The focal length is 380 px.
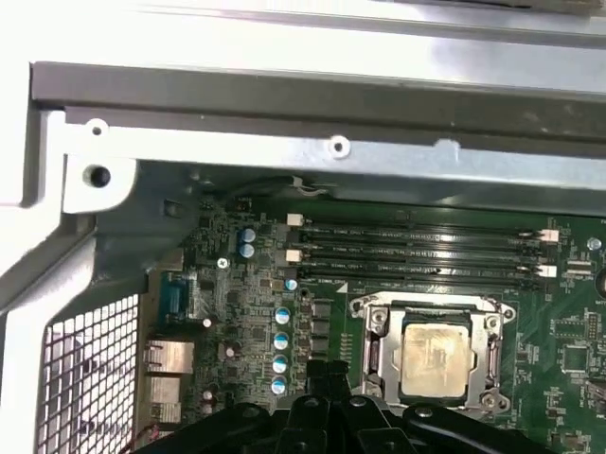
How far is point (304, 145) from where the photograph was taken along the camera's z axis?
7.8cm

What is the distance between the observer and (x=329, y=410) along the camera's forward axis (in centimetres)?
11.2

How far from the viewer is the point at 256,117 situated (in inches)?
3.04

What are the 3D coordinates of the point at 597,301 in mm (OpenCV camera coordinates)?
(185, 44, 231)

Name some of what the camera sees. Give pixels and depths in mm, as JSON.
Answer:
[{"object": "case wall", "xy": [332, 142], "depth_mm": 78}, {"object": "silver cpu cover", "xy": [379, 323], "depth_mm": 221}]

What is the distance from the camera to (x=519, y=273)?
8.82 inches

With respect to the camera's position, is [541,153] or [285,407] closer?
[541,153]

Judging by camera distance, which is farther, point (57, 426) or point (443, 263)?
point (443, 263)

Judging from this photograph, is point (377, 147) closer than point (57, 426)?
Yes

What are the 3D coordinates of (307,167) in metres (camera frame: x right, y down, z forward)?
(0.001, -0.013, 0.078)

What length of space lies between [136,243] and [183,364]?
96 mm

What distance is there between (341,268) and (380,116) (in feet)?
0.51

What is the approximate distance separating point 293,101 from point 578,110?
0.06m

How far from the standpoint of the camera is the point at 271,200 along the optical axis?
226 millimetres

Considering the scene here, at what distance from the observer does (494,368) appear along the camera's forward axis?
0.22m

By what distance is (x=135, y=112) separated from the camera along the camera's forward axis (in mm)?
77

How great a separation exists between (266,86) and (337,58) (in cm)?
20.1

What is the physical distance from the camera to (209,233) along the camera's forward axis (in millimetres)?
225
